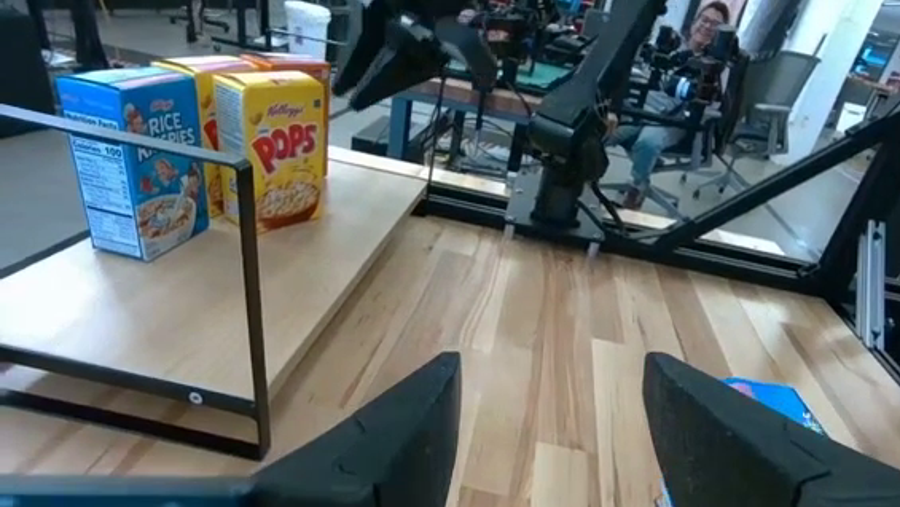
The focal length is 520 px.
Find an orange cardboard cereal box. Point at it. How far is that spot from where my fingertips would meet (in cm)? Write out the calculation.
Where the fingertips would meet: at (561, 378), depth ~ 11.0 cm
Orange cardboard cereal box: at (271, 102), depth ~ 39.8 cm
Forward = object depth - fingertip depth = 39.8 - 11.0 = 28.8 cm
Right of the fingertips ~ -19.8 cm
Down from the fingertips ~ -16.3 cm
Total distance = sqrt(forward**2 + right**2 + down**2) = sqrt(28.8**2 + (-19.8)**2 + (-16.3)**2) = 38.6 cm
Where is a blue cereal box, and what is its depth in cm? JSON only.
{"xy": [139, 182], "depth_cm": 34.7}
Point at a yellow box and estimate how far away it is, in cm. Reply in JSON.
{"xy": [203, 67], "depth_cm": 39.8}
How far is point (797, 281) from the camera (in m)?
0.656
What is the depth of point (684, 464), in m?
0.087
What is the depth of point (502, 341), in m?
0.448
